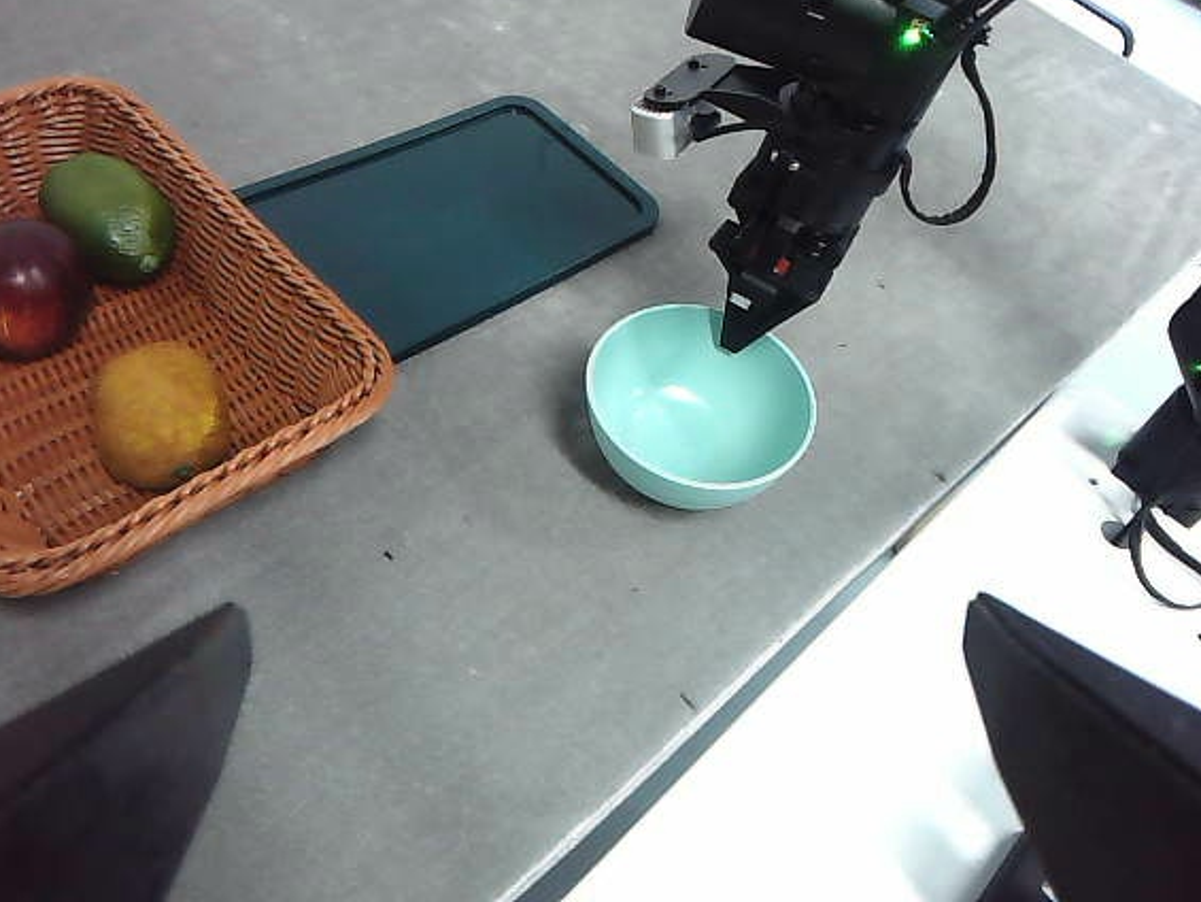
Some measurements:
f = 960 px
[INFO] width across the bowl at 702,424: 4.7 inches.
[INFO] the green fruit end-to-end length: 2.9 inches.
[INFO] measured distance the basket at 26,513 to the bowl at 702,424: 13.1 inches.
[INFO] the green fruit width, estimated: 1.9 inches.
